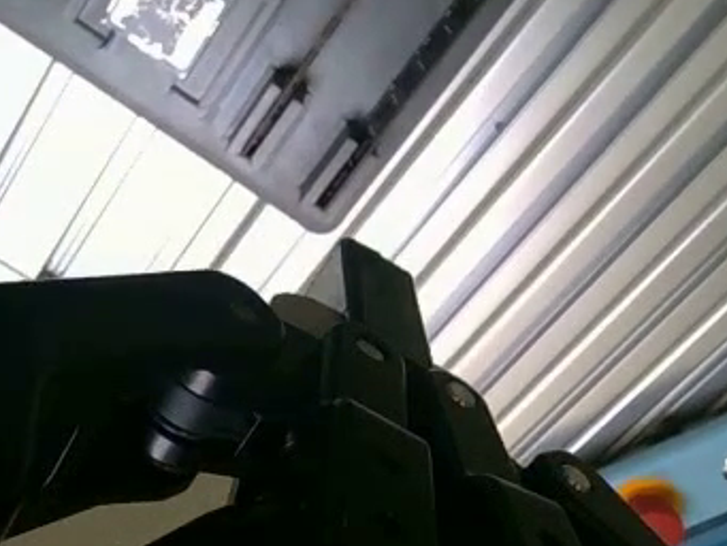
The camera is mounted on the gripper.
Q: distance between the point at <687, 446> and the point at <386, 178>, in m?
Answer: Roughly 0.188 m.
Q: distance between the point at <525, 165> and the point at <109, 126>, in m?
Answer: Roughly 0.177 m.
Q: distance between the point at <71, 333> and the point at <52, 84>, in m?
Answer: Roughly 0.287 m.
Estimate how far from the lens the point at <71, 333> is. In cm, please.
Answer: Roughly 9.1 cm.
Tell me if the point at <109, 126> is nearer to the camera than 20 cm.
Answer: No.
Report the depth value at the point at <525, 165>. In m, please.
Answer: Roughly 0.366 m.
